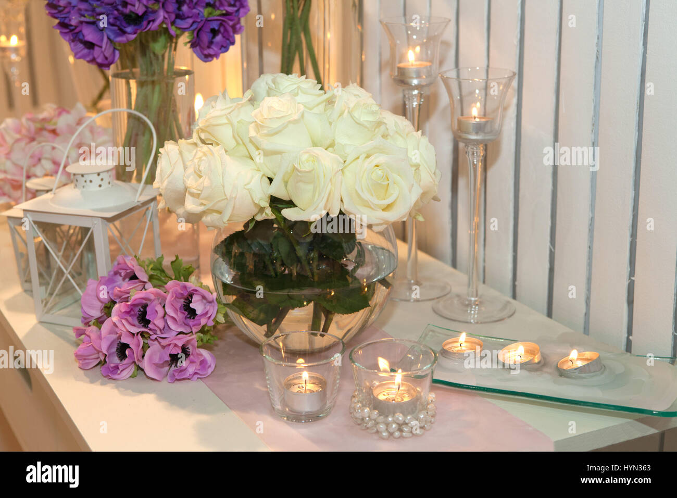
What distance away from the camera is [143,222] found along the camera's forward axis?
1030mm

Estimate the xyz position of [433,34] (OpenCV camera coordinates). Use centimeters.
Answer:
(12, -28, 95)

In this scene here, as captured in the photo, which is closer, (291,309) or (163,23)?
(291,309)

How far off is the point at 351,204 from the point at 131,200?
0.38m

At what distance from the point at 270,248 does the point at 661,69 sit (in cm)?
45

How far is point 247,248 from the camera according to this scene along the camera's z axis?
0.75 meters

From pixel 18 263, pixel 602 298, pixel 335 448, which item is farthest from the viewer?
pixel 18 263

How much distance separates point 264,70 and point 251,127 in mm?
512

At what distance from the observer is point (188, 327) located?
0.79 metres

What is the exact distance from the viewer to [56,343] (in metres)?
0.90

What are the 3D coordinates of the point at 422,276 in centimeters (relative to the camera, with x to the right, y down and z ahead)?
(13, 4, 111)

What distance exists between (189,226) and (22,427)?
14.9 inches

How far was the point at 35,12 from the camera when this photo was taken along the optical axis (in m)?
1.66

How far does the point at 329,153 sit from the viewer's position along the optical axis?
674 millimetres

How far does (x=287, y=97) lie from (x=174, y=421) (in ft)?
1.10

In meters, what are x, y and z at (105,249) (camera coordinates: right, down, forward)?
(-0.29, 0.00, 0.90)

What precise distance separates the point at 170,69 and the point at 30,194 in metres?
0.39

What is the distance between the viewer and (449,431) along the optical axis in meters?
0.70

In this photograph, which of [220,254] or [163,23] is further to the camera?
[163,23]

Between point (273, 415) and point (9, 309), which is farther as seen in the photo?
point (9, 309)

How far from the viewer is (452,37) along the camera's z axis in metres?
1.05

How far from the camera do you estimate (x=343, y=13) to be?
110 centimetres

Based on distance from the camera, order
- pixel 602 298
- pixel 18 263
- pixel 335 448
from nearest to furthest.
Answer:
1. pixel 335 448
2. pixel 602 298
3. pixel 18 263
